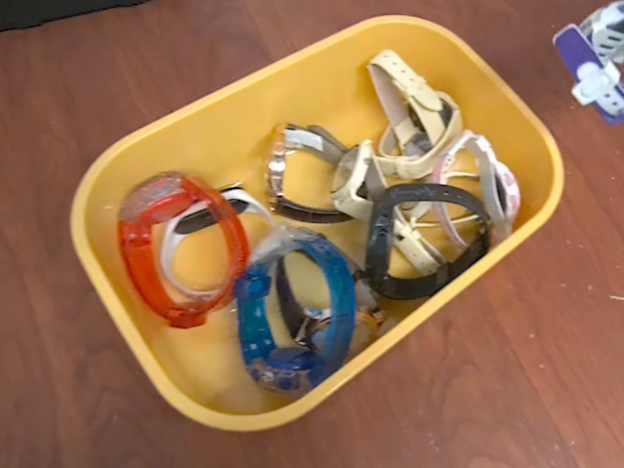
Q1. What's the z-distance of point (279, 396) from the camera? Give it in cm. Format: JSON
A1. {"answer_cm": 30.7}

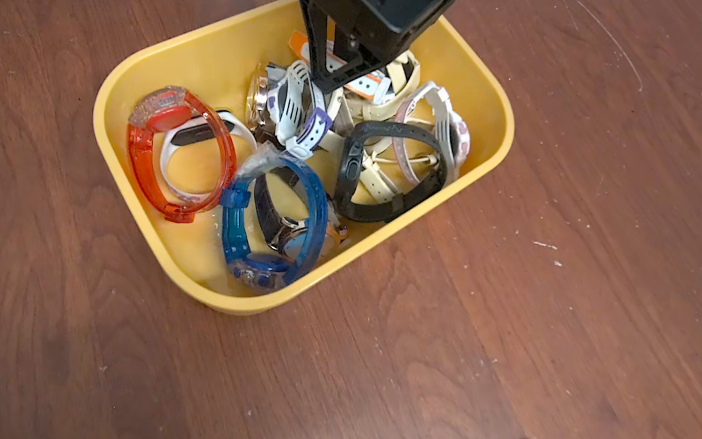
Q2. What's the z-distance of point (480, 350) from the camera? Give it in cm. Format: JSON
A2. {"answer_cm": 30.2}

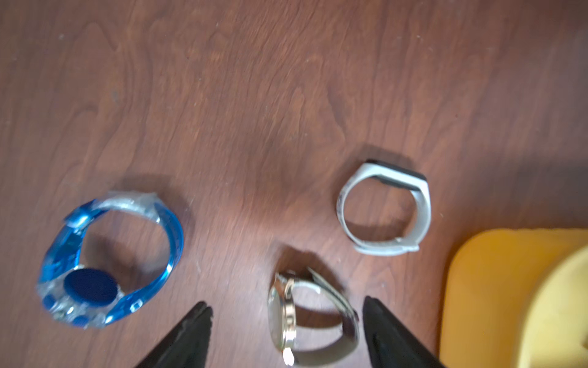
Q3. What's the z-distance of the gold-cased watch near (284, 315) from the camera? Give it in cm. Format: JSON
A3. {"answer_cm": 12.9}

